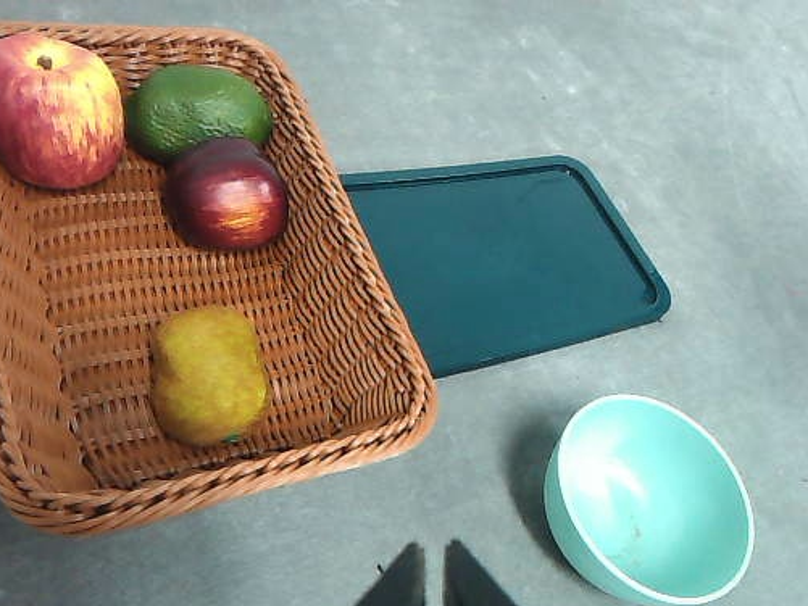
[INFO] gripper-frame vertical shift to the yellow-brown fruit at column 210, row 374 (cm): 4 down
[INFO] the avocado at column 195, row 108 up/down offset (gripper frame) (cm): 7 up
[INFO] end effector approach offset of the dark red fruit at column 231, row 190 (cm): 30
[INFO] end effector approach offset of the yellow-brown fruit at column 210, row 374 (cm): 21
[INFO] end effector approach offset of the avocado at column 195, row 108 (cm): 34
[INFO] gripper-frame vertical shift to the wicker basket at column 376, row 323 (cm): 3 down
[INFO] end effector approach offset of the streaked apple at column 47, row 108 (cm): 28
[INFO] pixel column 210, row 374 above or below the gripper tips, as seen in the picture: above
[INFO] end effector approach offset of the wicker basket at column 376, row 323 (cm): 27
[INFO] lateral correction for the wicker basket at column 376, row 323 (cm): 3 left
